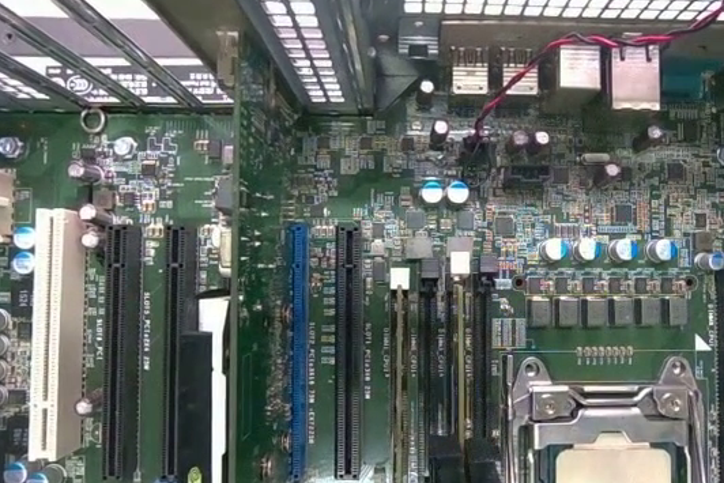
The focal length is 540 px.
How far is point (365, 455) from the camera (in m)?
0.198
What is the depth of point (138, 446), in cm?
19.5
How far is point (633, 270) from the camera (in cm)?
20.6
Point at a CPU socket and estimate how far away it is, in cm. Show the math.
Location: (610, 457)
Edge pixels: (506, 446), (706, 444)
Span in the image = sqrt((706 - 506)^2 + (446 - 444)^2) = 200 px
True span ≈ 7.5 cm
Depth = focal length * true span / span in the image = 540 * 7.5 / 200 = 20.2 cm
